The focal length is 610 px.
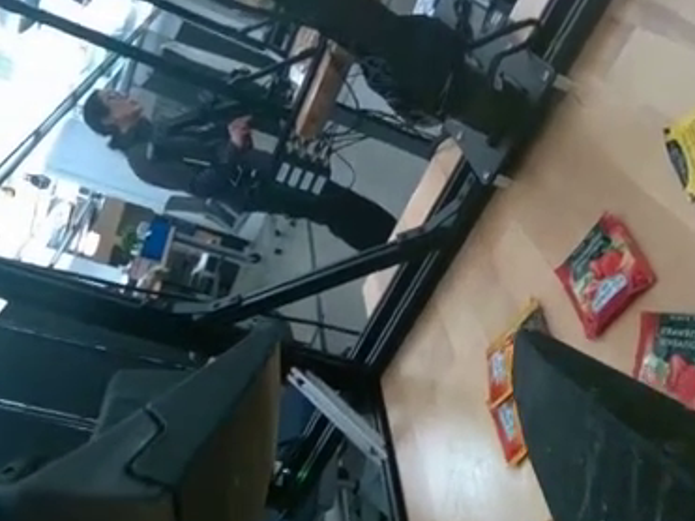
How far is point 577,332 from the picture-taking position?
1.472ft

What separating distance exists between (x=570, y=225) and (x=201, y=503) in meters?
0.476

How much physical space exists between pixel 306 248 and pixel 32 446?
8.194 feet

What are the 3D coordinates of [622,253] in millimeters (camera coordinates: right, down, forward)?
(192, -5, 423)

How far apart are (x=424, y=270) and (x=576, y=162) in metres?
0.226

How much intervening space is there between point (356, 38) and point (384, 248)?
0.245m

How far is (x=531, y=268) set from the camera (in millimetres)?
530

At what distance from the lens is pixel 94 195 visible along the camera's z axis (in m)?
4.741

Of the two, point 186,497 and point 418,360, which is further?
point 418,360

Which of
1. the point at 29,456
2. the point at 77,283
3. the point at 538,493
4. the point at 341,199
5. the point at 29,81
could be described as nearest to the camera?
the point at 538,493

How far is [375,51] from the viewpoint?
1.716 ft

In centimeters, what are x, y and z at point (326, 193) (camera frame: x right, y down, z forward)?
(-7.6, -24.5, 224.0)

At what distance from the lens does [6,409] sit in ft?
8.689

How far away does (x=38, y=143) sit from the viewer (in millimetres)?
4515

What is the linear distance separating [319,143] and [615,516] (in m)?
2.091

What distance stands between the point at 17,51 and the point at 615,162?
490.5 centimetres

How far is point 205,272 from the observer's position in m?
5.633

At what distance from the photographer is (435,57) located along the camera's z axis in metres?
0.548

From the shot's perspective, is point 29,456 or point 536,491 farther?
point 29,456

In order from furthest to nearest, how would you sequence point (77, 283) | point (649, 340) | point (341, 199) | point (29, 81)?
1. point (29, 81)
2. point (341, 199)
3. point (77, 283)
4. point (649, 340)

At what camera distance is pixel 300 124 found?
77.37 inches

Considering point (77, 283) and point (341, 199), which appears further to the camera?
point (341, 199)

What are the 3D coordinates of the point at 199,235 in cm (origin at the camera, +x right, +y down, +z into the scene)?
(-134.0, -23.0, 551.5)
